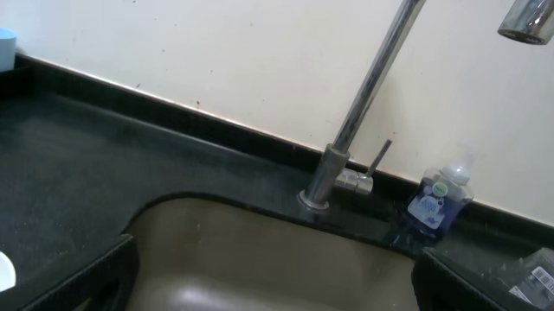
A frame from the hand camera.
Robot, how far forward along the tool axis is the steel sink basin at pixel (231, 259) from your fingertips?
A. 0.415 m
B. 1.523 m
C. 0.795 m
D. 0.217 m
D. 0.217 m
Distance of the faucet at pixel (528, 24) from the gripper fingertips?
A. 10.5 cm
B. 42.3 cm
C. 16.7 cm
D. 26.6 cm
D. 26.6 cm
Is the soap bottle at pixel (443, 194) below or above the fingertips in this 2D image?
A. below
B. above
B. above
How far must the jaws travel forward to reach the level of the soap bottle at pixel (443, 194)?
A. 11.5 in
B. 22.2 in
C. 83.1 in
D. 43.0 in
A. 11.5 in
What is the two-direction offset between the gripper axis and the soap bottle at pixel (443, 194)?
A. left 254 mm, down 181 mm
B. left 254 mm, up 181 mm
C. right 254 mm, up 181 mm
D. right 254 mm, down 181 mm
D. right 254 mm, down 181 mm
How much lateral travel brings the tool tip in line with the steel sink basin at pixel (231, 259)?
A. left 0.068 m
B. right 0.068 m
A. left 0.068 m
